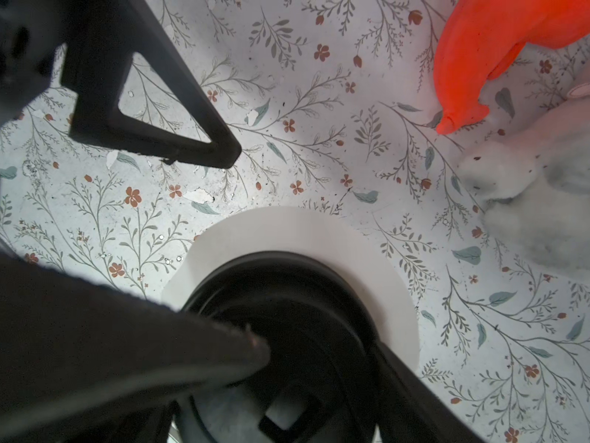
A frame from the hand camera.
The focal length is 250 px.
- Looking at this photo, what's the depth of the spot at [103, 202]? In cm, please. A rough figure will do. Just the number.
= 25
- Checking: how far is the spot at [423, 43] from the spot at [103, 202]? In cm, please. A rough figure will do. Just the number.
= 38
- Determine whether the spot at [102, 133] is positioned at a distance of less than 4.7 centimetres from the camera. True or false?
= false
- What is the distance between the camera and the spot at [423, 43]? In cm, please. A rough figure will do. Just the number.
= 28
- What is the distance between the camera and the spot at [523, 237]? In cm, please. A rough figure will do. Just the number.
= 27
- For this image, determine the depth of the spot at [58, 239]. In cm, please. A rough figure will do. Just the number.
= 25
